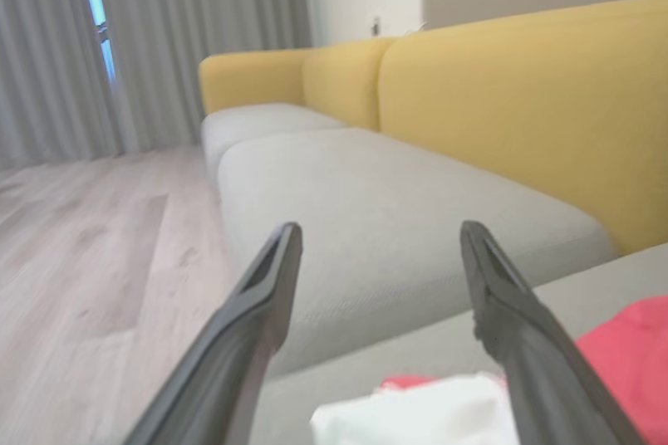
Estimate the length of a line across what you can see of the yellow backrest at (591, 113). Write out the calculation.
Actual span ≈ 42.4 cm
Opposite edges: (576, 7), (608, 231)
Span in pixels = √((608 - 576)² + (231 - 7)²) = 226 px
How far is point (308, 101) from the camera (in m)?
2.46
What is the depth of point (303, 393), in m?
0.31
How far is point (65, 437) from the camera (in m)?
0.71
